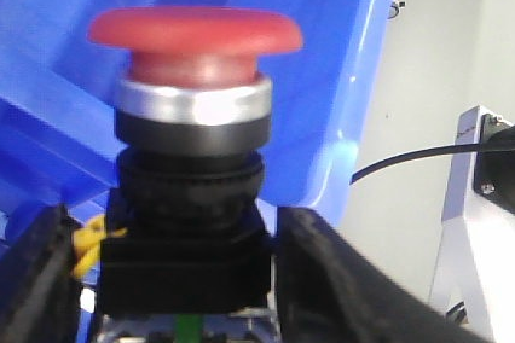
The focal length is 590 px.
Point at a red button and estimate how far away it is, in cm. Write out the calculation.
Location: (203, 48)
Endpoints: (107, 45), (292, 50)
Size in the image = √((292 - 107)² + (50 - 45)²) = 185 px
Physical size ≈ 3.1 cm
Depth = focal length × physical size / size in the image = 590 × 3.1 / 185 = 9.9 cm
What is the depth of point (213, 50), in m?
0.092
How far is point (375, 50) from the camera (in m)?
0.239
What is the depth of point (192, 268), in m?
0.105
